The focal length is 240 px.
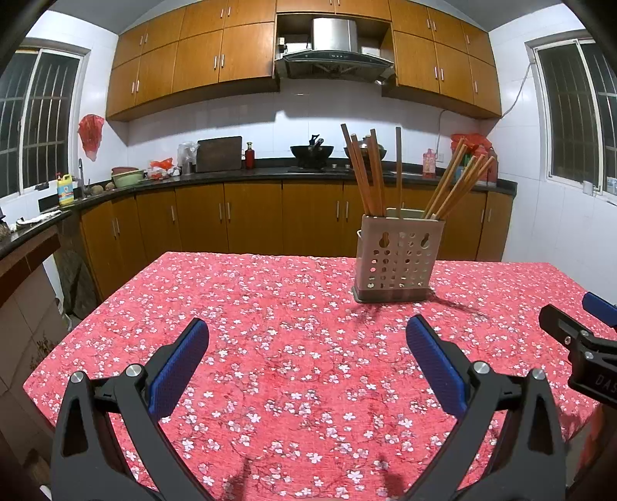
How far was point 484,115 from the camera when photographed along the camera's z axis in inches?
59.98

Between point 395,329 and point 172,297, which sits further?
point 172,297

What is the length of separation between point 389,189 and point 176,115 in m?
1.975

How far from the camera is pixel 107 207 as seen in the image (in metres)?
1.113

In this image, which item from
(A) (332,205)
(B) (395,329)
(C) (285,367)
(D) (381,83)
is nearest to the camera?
(C) (285,367)

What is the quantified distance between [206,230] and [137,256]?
0.635m

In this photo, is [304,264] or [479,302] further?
[304,264]

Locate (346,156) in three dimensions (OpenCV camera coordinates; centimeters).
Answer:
(32.4, -79.8, 189.4)

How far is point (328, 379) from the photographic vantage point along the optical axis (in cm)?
23.0

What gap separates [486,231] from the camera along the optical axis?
5.065 ft

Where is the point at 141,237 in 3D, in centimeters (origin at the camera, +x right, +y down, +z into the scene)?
(-129.5, -9.6, 152.6)

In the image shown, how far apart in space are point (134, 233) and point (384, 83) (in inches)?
92.34

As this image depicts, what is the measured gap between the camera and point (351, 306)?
1.192 ft

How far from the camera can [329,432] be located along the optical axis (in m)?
0.168

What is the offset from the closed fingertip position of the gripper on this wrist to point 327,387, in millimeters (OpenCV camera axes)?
(21, 110, 90)

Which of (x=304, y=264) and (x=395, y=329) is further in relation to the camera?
(x=304, y=264)

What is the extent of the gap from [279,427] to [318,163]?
1617 millimetres

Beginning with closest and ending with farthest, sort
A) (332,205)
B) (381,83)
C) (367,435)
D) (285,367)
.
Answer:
(367,435) < (285,367) < (332,205) < (381,83)

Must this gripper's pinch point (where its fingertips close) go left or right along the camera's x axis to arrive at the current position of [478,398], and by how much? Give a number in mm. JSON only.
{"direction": "right", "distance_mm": 53}

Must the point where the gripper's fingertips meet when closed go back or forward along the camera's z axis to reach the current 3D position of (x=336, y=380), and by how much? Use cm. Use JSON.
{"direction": "forward", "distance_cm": 9.8}

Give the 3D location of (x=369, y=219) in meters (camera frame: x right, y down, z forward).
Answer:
(0.085, -0.043, 0.319)

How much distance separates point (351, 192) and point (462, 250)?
1041 mm

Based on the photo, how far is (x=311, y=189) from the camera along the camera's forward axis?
4.739ft

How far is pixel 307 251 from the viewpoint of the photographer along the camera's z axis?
1.592 meters

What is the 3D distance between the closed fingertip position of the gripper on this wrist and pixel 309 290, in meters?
0.280

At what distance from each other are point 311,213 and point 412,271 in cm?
118.2

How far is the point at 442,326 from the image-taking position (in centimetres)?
30.1
